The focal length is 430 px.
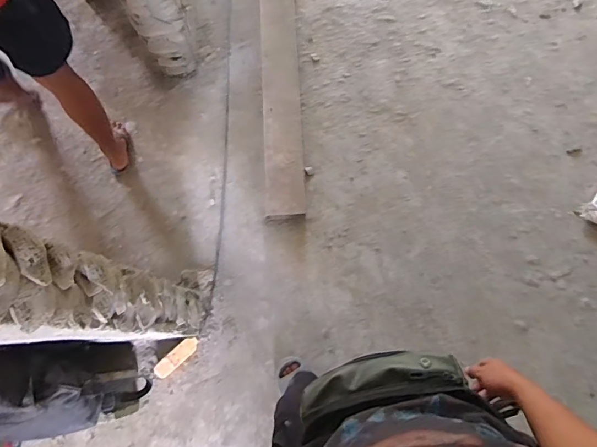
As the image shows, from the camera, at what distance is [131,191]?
172.2 centimetres

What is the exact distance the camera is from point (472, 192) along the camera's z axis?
65.91 inches

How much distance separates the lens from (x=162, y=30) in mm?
1598

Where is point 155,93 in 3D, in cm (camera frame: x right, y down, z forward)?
(-60.9, -55.3, 183.5)

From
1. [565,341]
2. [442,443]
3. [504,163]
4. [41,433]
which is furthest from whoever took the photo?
[504,163]

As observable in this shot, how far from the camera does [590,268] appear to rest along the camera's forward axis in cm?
154.9

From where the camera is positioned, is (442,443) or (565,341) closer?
(442,443)

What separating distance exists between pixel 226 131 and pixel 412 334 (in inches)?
41.81

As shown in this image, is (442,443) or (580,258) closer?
(442,443)

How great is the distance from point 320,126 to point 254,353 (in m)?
0.90

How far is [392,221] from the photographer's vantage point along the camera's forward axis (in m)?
1.61

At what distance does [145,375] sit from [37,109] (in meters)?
1.19

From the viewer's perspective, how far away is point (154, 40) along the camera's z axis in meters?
1.65

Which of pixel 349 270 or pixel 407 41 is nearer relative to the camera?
pixel 349 270

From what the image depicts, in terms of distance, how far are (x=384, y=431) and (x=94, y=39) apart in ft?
6.79

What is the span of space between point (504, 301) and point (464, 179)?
0.48 metres

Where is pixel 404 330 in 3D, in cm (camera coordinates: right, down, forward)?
(35.1, 35.3, 142.5)

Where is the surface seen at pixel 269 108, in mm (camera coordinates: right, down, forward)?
(-114, -451, 1691)

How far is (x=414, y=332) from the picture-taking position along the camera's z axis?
4.769ft

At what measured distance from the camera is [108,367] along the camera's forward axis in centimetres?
141.0

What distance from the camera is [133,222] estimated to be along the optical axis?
1.70m

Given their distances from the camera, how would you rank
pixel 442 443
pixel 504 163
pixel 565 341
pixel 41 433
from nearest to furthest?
pixel 442 443 → pixel 41 433 → pixel 565 341 → pixel 504 163

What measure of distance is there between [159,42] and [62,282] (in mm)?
1222
